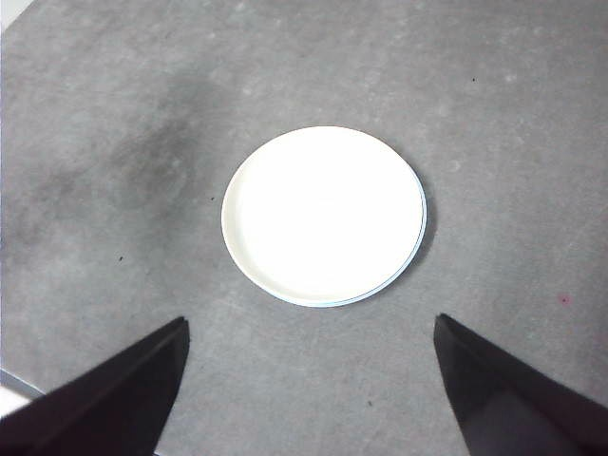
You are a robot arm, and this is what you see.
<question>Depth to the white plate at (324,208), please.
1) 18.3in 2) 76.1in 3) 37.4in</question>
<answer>1</answer>
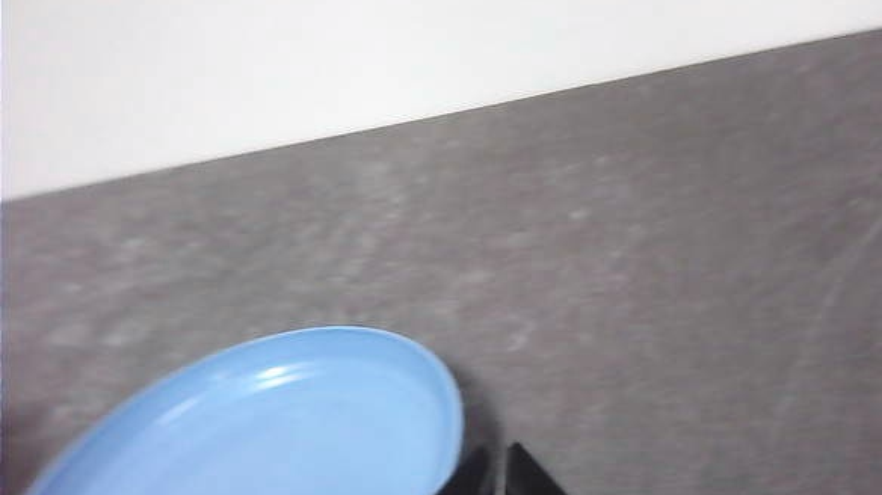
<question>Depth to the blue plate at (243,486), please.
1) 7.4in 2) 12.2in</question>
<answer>2</answer>
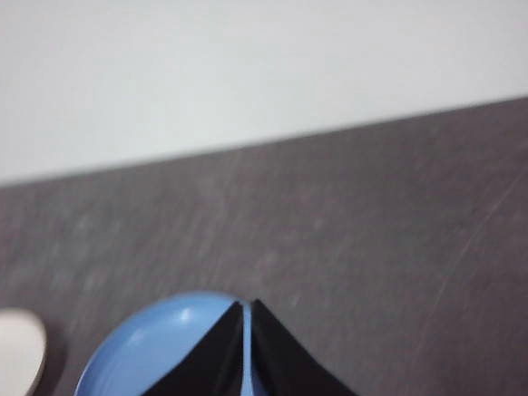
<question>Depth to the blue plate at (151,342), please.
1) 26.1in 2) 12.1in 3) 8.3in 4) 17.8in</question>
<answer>4</answer>
